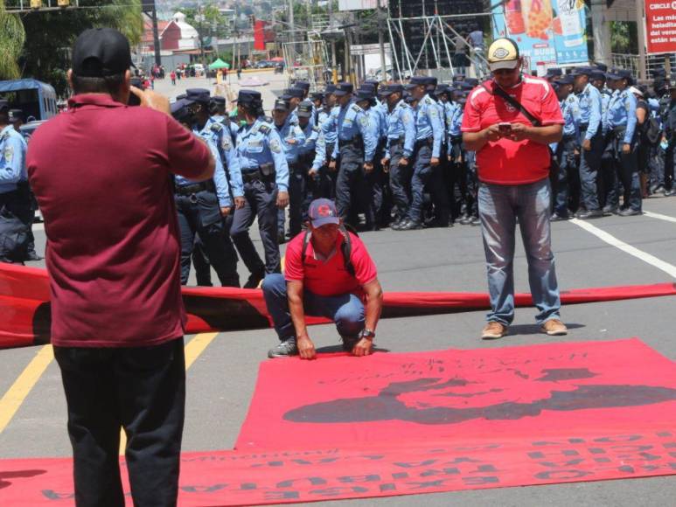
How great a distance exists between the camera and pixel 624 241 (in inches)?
544

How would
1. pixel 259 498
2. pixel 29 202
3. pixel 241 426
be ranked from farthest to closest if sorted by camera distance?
pixel 29 202 > pixel 241 426 > pixel 259 498

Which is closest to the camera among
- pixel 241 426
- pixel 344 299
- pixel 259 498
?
pixel 259 498

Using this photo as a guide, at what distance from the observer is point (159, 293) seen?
13.3ft

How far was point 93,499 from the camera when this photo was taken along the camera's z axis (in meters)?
4.17

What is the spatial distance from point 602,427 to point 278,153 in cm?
631

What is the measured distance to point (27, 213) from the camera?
14023mm

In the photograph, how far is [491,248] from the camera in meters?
8.54

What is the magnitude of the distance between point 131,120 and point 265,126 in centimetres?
801

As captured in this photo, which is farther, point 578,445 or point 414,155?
point 414,155

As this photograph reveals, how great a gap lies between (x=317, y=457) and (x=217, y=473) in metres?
0.47

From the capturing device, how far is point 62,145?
3.99m

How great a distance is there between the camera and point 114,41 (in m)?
4.02

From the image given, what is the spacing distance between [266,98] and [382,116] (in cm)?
6120

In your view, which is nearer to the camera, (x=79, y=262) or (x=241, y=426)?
(x=79, y=262)

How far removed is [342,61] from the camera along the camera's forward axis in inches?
2805

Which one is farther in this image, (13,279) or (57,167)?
(13,279)

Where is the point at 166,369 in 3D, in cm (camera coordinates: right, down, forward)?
(-56, 38, 407)

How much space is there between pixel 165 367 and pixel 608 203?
1414 centimetres

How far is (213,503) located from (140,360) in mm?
1212

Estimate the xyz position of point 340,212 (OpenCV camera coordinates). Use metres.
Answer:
(0.04, -0.55, 16.89)

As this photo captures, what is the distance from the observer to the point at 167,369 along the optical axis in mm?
4074

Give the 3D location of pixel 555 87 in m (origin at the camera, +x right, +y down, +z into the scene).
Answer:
(2.89, -2.20, 16.56)
